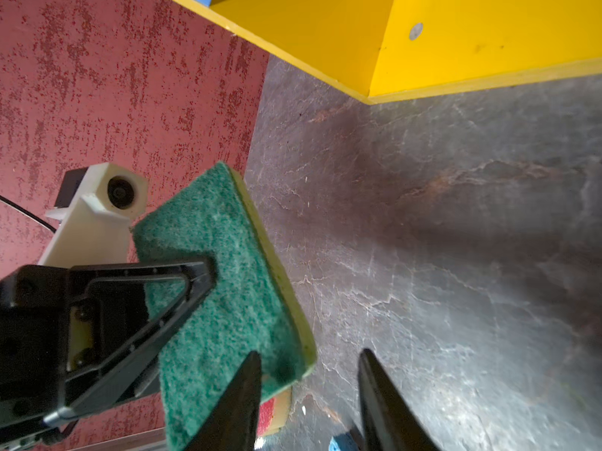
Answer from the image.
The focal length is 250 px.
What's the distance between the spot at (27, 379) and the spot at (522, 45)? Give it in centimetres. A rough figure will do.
Straight line: 26cm.

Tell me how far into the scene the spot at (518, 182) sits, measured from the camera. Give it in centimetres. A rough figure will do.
The depth is 12cm.

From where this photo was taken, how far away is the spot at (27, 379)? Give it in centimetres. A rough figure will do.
The camera is 12cm from the spot at (27, 379).

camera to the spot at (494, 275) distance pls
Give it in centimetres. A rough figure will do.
12cm.

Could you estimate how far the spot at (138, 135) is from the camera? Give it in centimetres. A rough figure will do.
Roughly 45cm from the viewpoint.

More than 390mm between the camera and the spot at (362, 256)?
nope

